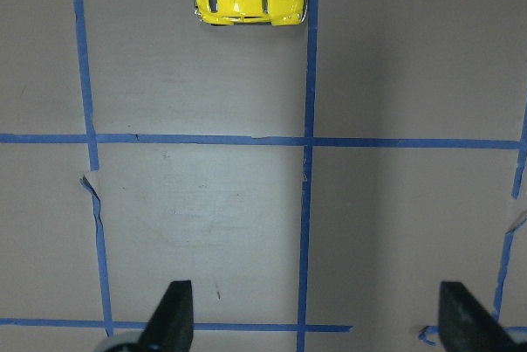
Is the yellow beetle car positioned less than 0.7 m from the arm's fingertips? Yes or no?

yes

